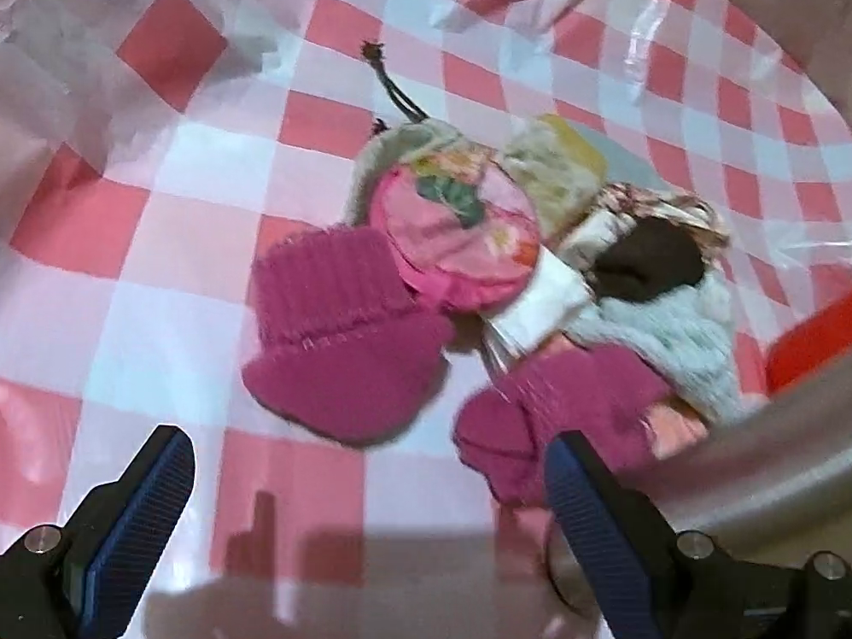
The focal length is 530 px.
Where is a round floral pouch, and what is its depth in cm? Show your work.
Pixel: (459, 224)
Edges: (419, 157), (502, 303)
Span in the image = √((502 - 419)² + (303 - 157)²) = 168 px
Actual span ≈ 7.1 cm
Depth = focal length × actual span / span in the image = 530 × 7.1 / 168 = 22.4 cm
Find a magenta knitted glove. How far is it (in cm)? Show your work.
Pixel: (350, 359)
Edges: (338, 440), (361, 227)
Span in the image = √((361 - 338)² + (440 - 227)²) = 214 px
Actual span ≈ 7.7 cm
Depth = focal length × actual span / span in the image = 530 × 7.7 / 214 = 19.1 cm
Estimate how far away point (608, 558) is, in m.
0.077
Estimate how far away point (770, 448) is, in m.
0.112
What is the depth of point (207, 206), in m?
0.240
